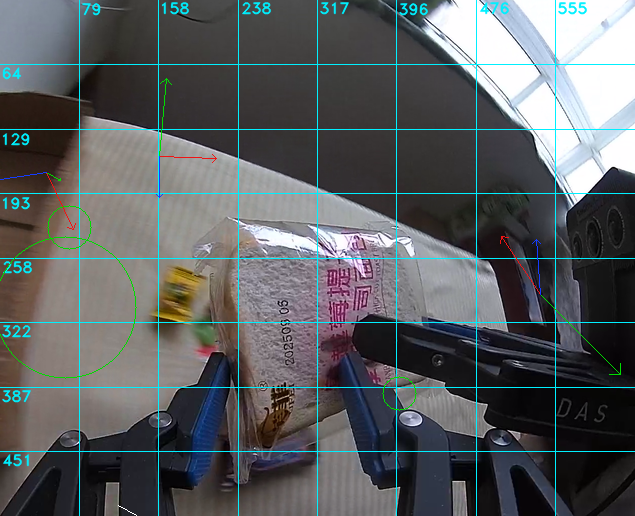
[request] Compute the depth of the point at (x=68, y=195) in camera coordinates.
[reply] 18.8 cm
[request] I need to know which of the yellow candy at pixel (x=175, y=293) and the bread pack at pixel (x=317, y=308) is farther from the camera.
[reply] the yellow candy
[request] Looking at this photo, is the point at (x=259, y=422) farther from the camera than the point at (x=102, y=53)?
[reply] no
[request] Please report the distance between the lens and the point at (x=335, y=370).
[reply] 11.4 cm
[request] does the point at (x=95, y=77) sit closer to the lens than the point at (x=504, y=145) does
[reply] yes
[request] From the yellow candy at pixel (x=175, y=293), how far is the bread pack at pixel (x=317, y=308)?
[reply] 14.3 cm
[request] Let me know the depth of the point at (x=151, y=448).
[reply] 5.5 cm
